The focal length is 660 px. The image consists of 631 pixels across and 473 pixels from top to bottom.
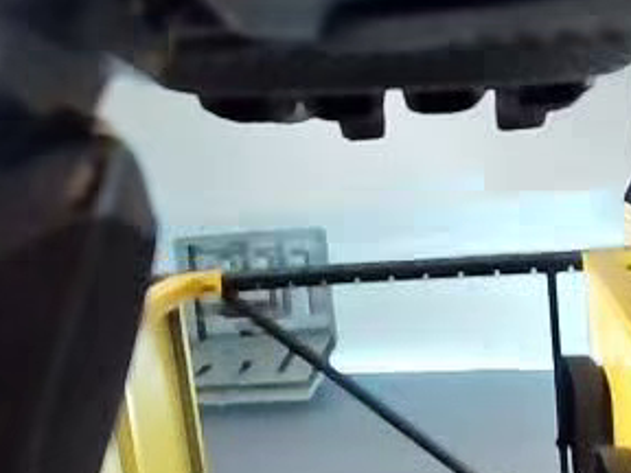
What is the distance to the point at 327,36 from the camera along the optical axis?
0.202 feet

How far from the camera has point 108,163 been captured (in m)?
0.063

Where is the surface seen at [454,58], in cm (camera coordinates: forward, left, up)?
(7.2, -1.5, 1.9)

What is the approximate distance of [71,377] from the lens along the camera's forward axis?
6.6cm

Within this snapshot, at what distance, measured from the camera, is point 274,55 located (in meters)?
0.067

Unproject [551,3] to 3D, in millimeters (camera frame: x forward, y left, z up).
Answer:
(59, -21, 21)

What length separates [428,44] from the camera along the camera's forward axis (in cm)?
6.7

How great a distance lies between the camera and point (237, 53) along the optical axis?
65mm

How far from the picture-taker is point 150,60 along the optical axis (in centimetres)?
6.4

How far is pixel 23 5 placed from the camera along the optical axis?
0.057m

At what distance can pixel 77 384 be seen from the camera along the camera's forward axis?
0.067 meters

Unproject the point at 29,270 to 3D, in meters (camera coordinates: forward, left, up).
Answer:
(0.058, 0.025, -0.003)
